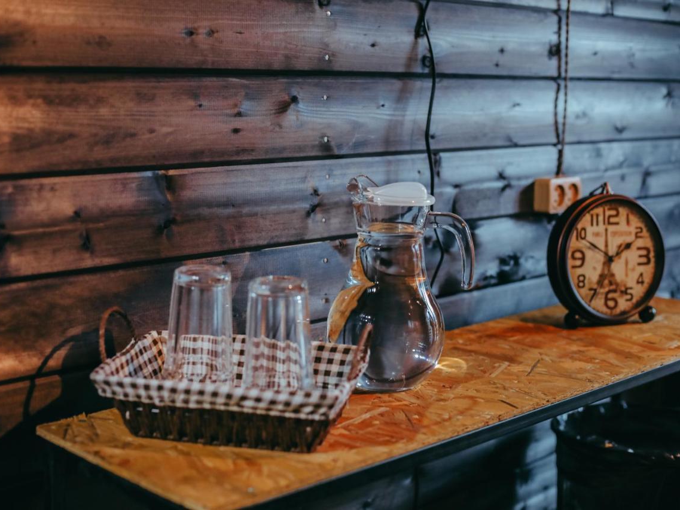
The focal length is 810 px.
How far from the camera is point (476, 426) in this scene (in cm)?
114

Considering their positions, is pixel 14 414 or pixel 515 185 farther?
pixel 515 185

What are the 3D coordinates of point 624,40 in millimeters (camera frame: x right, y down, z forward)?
(707, -534, 2014)

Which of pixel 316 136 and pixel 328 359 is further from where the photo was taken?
pixel 316 136

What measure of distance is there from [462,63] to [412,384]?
0.71 m

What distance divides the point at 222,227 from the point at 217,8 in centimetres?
35

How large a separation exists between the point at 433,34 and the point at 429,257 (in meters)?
0.44

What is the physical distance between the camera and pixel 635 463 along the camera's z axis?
5.12ft

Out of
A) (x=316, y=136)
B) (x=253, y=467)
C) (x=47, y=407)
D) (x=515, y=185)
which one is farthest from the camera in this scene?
(x=515, y=185)

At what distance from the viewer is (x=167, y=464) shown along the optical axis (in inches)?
38.6

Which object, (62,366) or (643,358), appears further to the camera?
(643,358)

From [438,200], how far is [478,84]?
0.87 feet

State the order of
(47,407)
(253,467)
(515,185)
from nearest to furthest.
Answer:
(253,467) < (47,407) < (515,185)

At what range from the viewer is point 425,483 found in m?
1.68

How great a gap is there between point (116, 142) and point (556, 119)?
43.5 inches

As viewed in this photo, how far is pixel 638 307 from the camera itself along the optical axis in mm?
1718

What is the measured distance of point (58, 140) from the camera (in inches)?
44.4

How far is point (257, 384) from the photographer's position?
107 centimetres

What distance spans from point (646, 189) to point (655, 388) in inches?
22.4

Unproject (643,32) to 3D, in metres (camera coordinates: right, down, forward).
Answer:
(0.77, -0.57, 2.06)

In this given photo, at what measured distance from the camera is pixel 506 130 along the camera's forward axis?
1.78 metres

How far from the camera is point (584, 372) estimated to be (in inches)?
54.3

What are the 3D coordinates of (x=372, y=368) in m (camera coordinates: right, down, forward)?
(0.05, 0.18, 1.26)
